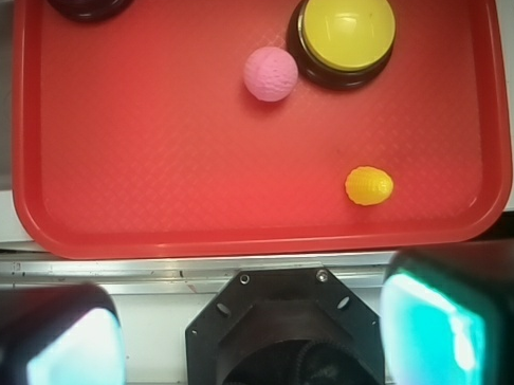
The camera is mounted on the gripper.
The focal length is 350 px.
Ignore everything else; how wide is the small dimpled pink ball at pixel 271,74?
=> About 1.6 in across.
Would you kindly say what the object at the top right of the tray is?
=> A yellow push button with a dark base
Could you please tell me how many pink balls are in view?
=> One pink ball
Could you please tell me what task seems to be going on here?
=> A gripper seems to be positioned over a red tray, perhaps to pick up or move the things on it.
